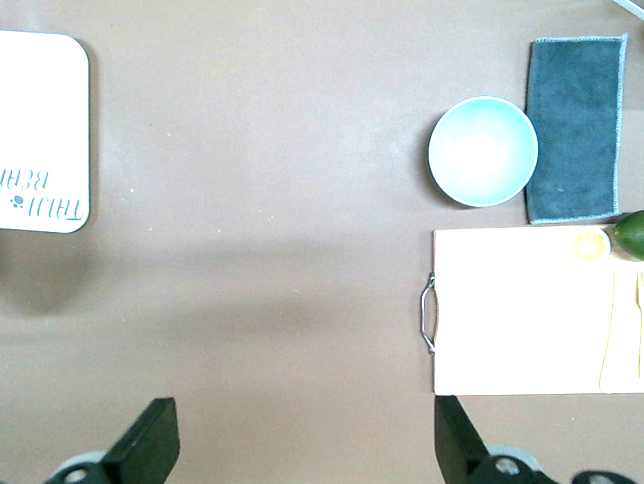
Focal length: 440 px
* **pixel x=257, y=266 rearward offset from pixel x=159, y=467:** 48.7 centimeters.
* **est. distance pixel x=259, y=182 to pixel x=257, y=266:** 11.7 centimeters.
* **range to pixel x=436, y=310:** 60.8 centimeters.
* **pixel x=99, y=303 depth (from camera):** 64.3 centimeters.
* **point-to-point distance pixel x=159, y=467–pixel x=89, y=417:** 63.9 centimeters.
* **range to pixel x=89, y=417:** 66.4 centimeters.
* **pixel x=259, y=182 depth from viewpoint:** 60.8 centimeters.
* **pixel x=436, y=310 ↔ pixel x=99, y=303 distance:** 48.6 centimeters.
